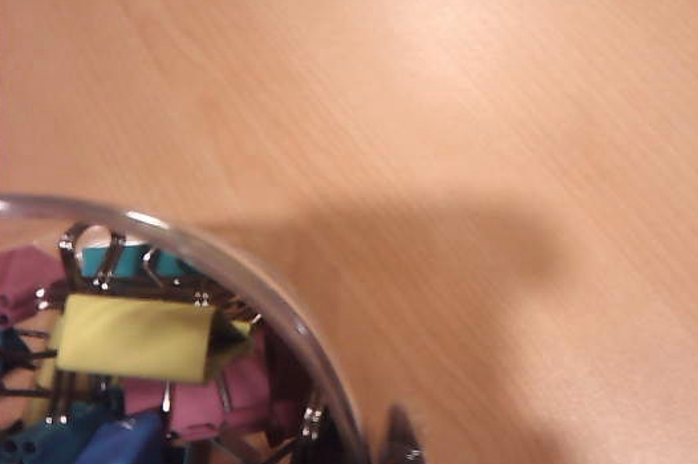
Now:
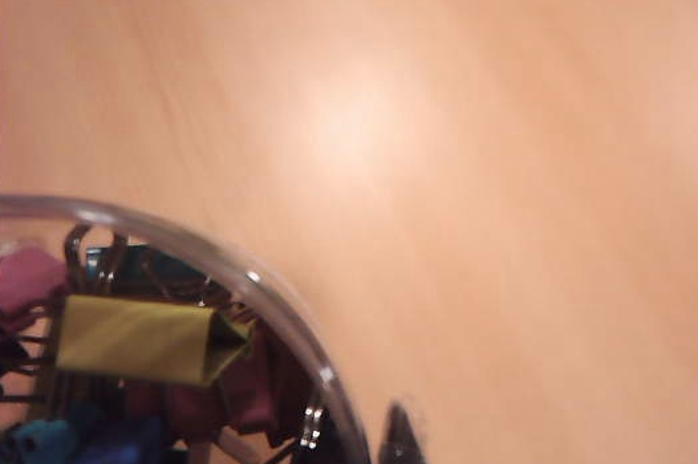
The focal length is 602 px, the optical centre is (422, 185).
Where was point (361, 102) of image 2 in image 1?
out of view
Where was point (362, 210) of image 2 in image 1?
out of view
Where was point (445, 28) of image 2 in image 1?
out of view
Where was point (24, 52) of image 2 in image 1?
out of view
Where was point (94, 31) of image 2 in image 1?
out of view
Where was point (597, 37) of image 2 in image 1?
out of view
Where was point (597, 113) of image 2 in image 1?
out of view
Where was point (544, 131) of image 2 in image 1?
out of view
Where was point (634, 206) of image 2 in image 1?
out of view
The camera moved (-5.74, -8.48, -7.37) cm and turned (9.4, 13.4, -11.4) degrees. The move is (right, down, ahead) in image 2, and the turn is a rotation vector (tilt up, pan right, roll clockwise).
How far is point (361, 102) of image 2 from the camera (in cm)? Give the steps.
Same point in image 1: out of view, so can't triangulate
Depth by eye ≈ 32.7 cm
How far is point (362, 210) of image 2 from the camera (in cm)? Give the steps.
Same point in image 1: out of view, so can't triangulate
Depth by eye ≈ 29.8 cm
